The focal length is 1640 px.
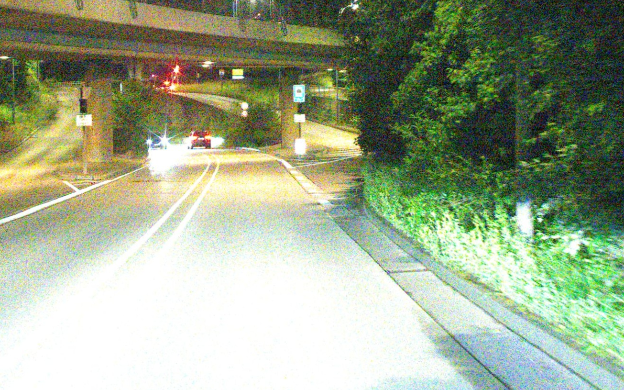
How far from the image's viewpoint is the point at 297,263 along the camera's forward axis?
71.5 feet

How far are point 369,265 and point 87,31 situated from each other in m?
46.2

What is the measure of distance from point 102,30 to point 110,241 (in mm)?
42208

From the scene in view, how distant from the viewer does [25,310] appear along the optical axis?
1551 centimetres

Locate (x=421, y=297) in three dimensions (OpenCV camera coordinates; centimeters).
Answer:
(114, 106, 1710)

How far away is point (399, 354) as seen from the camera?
12458 mm

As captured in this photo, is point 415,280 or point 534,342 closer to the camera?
point 534,342

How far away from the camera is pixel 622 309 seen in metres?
12.0

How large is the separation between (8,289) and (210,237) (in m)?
9.80

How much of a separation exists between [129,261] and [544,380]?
37.4 feet

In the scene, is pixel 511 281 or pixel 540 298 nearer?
pixel 540 298

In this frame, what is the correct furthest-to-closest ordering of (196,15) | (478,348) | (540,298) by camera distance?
(196,15), (540,298), (478,348)

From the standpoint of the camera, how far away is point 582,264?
1561 centimetres

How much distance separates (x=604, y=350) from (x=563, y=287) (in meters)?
3.02

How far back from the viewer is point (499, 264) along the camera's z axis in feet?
54.6

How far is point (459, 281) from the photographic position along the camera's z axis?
1876 cm

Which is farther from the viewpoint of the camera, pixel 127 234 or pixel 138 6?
pixel 138 6

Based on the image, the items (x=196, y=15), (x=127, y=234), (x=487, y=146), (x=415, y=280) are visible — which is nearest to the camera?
(x=415, y=280)

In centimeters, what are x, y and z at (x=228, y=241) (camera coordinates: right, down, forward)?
(-133, 74, 2601)

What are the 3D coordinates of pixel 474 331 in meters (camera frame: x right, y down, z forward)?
(1.38, 1.15, 13.97)

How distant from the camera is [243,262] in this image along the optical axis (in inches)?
858

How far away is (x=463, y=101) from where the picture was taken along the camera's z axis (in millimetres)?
21944

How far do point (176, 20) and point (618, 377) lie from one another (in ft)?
202
